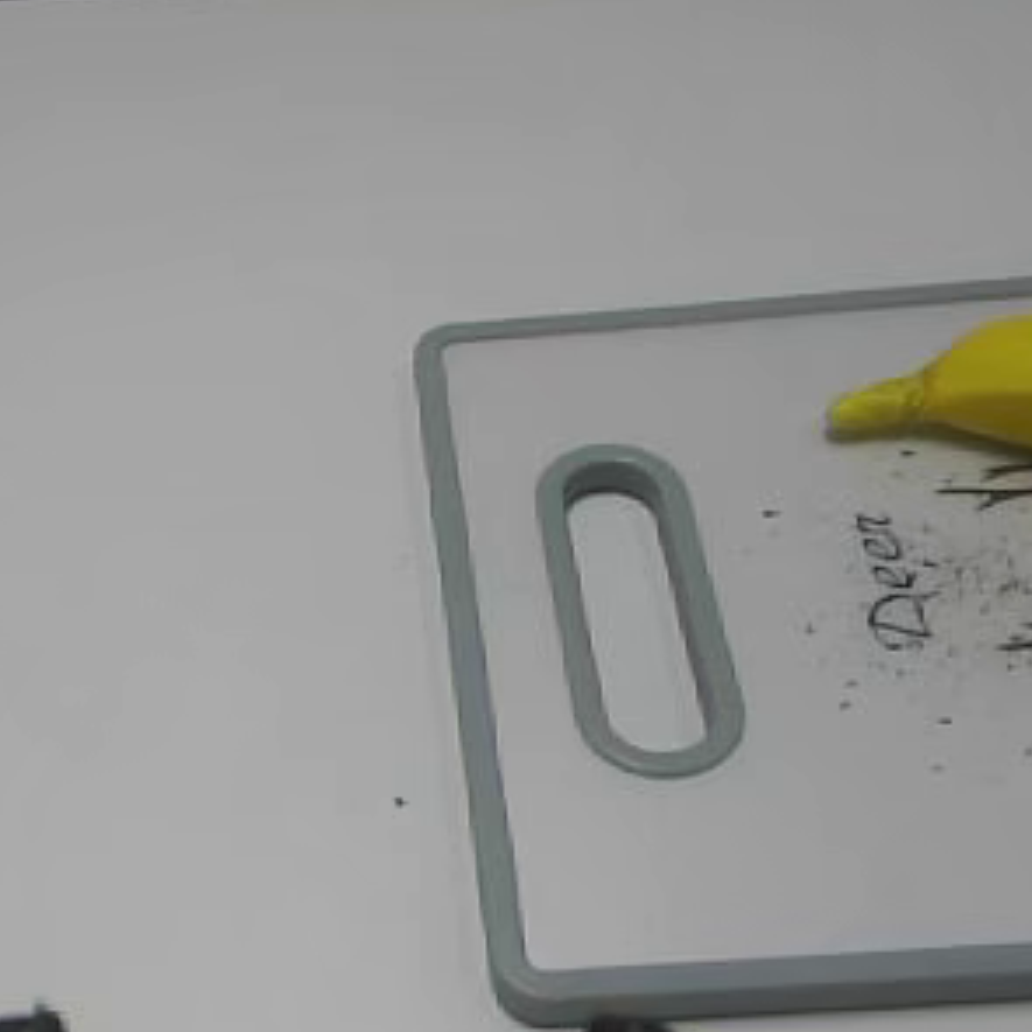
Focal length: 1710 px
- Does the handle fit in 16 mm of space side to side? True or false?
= False.
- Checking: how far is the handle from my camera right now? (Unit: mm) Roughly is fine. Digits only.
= 463
